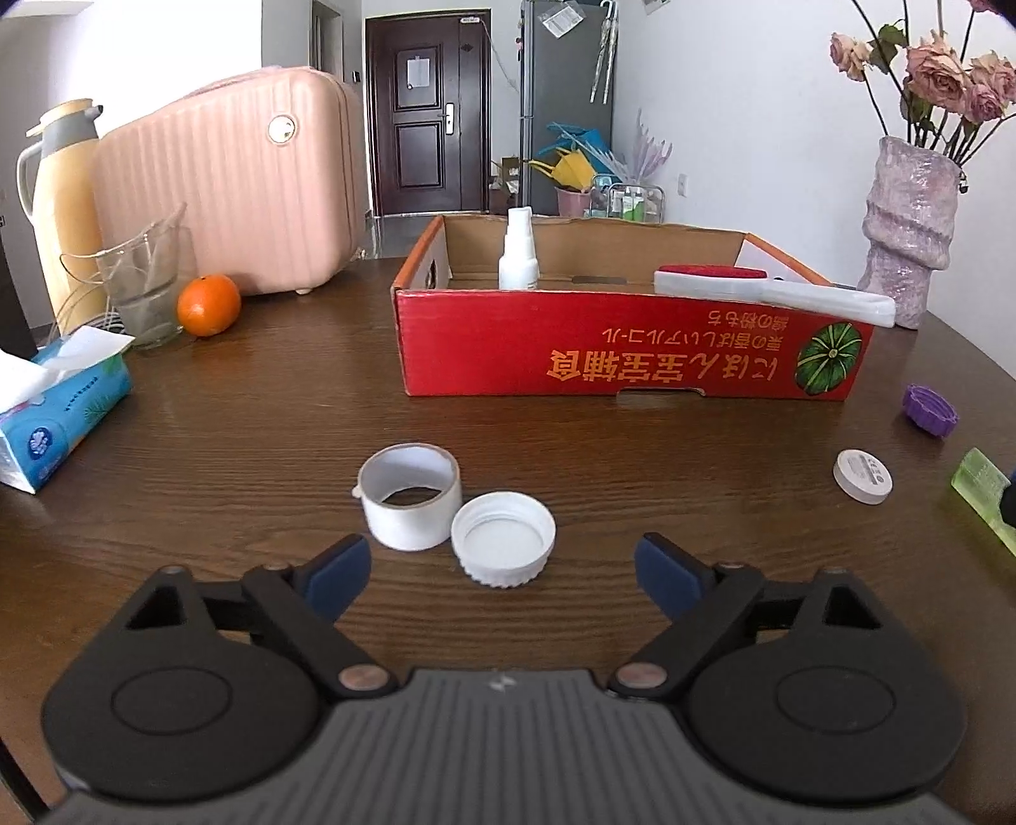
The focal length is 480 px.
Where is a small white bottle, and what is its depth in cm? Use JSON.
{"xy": [516, 268], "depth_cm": 32.0}
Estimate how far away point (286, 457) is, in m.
0.242
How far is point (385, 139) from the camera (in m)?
3.852
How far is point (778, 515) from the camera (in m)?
0.206
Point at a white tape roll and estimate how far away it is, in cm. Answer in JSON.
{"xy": [421, 525], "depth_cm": 18.5}
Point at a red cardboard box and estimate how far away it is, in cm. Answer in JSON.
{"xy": [594, 330], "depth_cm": 25.9}
